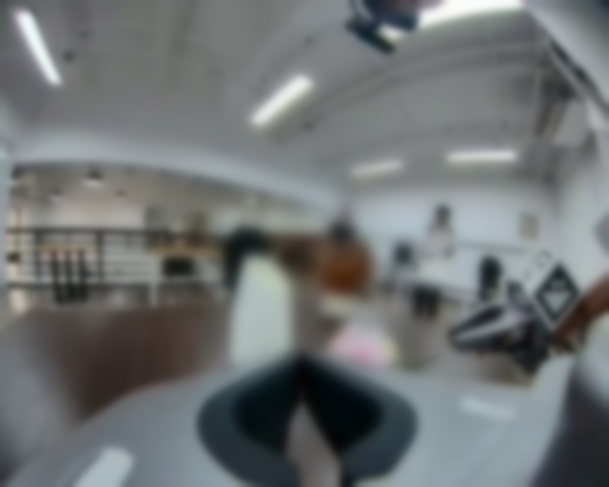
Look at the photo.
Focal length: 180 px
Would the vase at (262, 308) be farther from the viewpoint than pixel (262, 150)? no
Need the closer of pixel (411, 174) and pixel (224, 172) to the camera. pixel (224, 172)
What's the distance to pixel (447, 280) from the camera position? 1.64 meters
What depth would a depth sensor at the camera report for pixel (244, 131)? 3.42 meters
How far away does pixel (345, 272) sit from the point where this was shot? 0.52 meters
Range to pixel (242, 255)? 1.83 meters
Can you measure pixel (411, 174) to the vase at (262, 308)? 5.03 meters
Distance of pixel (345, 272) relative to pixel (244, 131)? 4.05 meters
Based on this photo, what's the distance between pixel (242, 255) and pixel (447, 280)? 2.23 meters
